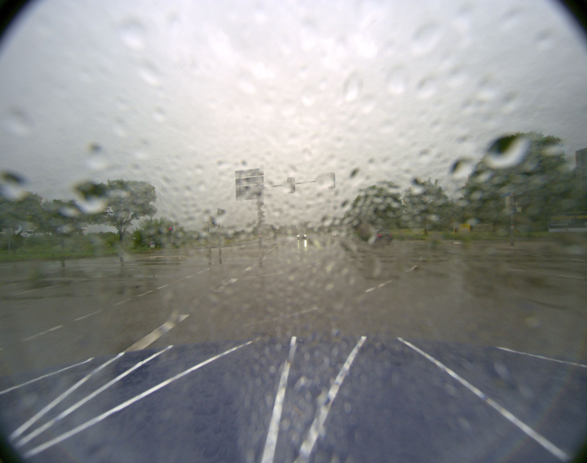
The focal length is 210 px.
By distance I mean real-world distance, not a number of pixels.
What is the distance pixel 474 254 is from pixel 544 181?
17.8m

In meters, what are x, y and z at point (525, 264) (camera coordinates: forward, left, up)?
(8.57, -9.61, -1.26)

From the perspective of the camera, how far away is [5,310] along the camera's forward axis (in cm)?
511

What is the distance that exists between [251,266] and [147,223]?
110 feet

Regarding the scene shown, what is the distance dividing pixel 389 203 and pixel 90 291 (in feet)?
137

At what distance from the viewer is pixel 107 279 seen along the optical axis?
8585mm

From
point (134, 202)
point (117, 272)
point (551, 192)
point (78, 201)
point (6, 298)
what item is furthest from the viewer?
point (78, 201)

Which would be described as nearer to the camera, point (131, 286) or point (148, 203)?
point (131, 286)

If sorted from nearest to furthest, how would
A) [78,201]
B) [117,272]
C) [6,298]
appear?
[6,298] < [117,272] < [78,201]

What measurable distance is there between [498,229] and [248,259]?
60.9 m

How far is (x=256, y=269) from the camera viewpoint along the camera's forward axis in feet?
30.1

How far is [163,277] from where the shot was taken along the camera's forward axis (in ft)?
27.4

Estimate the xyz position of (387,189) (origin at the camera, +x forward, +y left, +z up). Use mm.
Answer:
(39540, -17847, 8527)

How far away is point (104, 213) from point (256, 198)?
20270mm

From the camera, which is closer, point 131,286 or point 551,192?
point 131,286

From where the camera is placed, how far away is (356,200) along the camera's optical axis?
5279 cm

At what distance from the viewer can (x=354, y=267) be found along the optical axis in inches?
351

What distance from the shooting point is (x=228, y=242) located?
3524 centimetres

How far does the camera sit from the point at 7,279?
917 centimetres

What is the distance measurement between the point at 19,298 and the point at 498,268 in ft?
52.0

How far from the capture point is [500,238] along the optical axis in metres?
22.0

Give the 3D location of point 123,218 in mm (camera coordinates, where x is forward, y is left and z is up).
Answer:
(27719, 23061, 2037)

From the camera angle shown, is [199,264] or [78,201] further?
[78,201]
